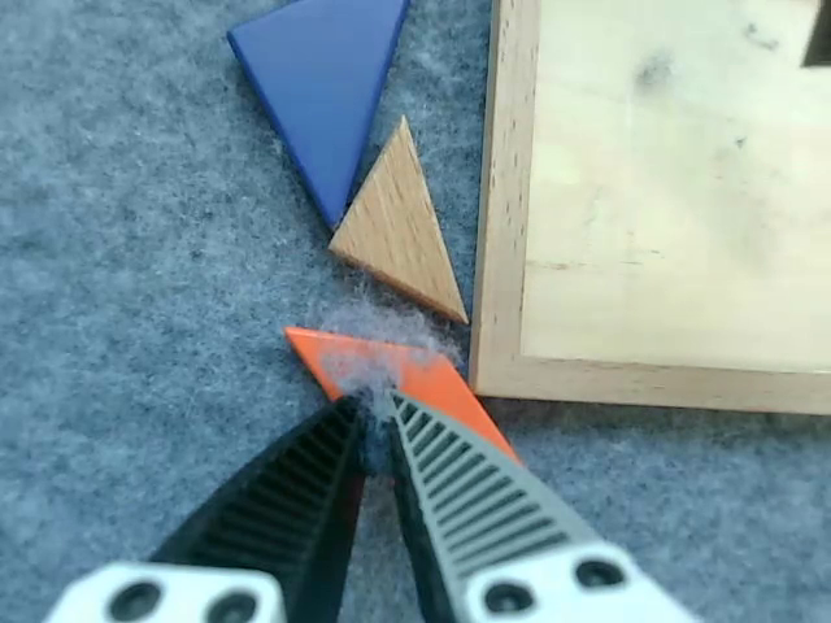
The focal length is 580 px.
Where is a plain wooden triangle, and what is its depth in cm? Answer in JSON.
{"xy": [396, 240], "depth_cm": 12.5}
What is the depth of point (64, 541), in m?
0.120
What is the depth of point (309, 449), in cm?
10.5
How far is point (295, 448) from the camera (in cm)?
10.2
